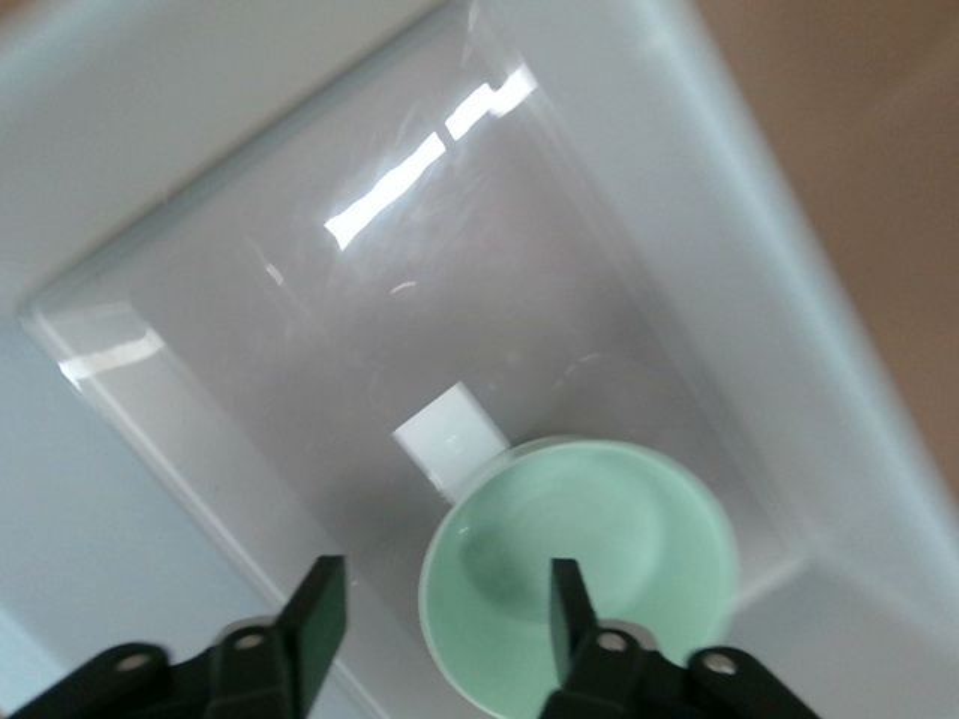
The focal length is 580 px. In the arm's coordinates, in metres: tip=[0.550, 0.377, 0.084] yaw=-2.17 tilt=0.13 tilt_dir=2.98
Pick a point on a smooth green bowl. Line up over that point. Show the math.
Smooth green bowl: at (610, 505)
Spot straight below the gripper: (449, 468)
Gap right in the picture ~ 0.070 m
Gap up in the picture ~ -0.020 m
Picture right, in the arm's axes = (cos(yaw), sin(yaw)) = (cos(-2.17), sin(-2.17)) = (-0.564, -0.826)
Picture up, in the arm's axes = (-sin(yaw), cos(yaw)) = (0.826, -0.564)
Move = gap right * picture right + gap up * picture up = 0.070 * (-0.564, -0.826) + (-0.020) * (0.826, -0.564) = (-0.056, -0.047) m
New position = tip + move = (0.550, 0.377) + (-0.056, -0.047) = (0.494, 0.330) m
Length of the move = sqrt((-0.056)**2 + (-0.047)**2) = 0.073 m
Lined up before moving (within 0.02 m)? 0.073 >= 0.02, so no
